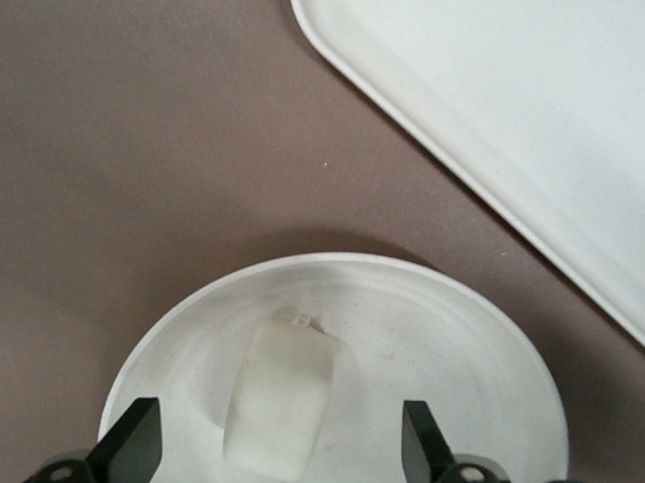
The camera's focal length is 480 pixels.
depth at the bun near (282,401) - 170 millimetres
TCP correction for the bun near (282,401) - 0 millimetres to the right / 9 millimetres up
